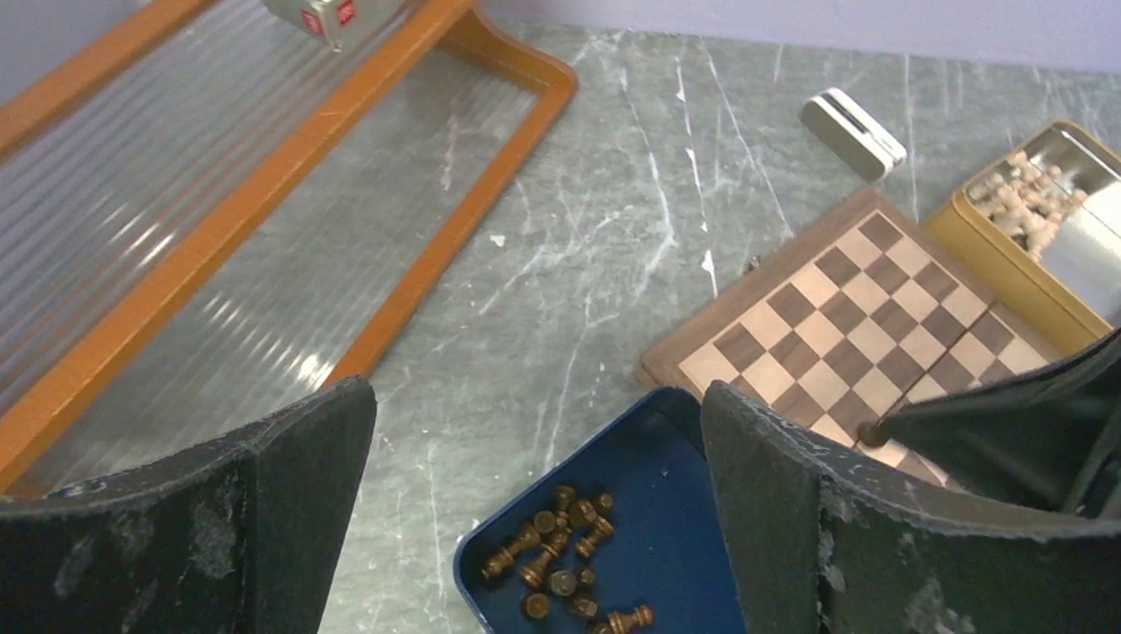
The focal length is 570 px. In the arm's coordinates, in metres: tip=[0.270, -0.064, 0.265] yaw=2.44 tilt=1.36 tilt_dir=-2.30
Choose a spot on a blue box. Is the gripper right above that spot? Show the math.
Blue box: pixel (660, 564)
Spot straight below the gripper: (502, 509)
Gap right in the image ≈ 0.107 m
Gap up in the image ≈ -0.025 m
Image right, in the arm's axes = (cos(yaw), sin(yaw)) = (cos(2.44), sin(2.44)) = (-0.764, 0.645)
Image up, in the arm's axes = (-sin(yaw), cos(yaw)) = (-0.645, -0.764)
Move = gap right × image right + gap up × image up = 0.107 × (-0.764, 0.645) + (-0.025) × (-0.645, -0.764) = (-0.066, 0.088) m
Target = tip + move = (0.270, -0.064) + (-0.066, 0.088) = (0.204, 0.024) m
Distance to move = √((-0.066)² + 0.088²) = 0.110 m
Lined up (within 0.02 m)? 0.110 ≥ 0.02, so no
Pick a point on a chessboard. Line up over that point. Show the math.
Chessboard: pixel (858, 329)
Spot straight below the gripper: (502, 509)
Gap right in the image ≈ 0.271 m
Gap up in the image ≈ 0.146 m
Image right, in the arm's axes = (cos(yaw), sin(yaw)) = (cos(2.44), sin(2.44)) = (-0.764, 0.645)
Image up, in the arm's axes = (-sin(yaw), cos(yaw)) = (-0.645, -0.764)
Move = gap right × image right + gap up × image up = 0.271 × (-0.764, 0.645) + 0.146 × (-0.645, -0.764) = (-0.301, 0.063) m
Target = tip + move = (0.270, -0.064) + (-0.301, 0.063) = (-0.031, -0.001) m
Distance to move = √((-0.301)² + 0.063²) = 0.308 m
Already lined up (within 0.02 m)? 0.308 ≥ 0.02, so no
